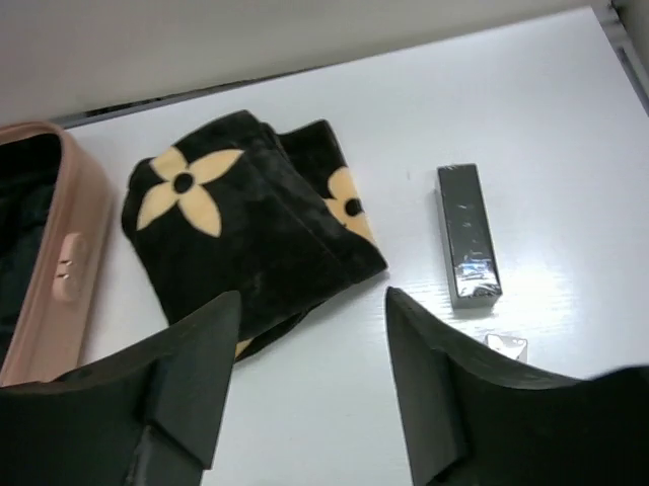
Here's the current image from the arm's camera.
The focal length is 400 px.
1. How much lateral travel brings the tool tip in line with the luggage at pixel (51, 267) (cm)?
left 28.3 centimeters
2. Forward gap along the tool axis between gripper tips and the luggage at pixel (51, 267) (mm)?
170 millimeters
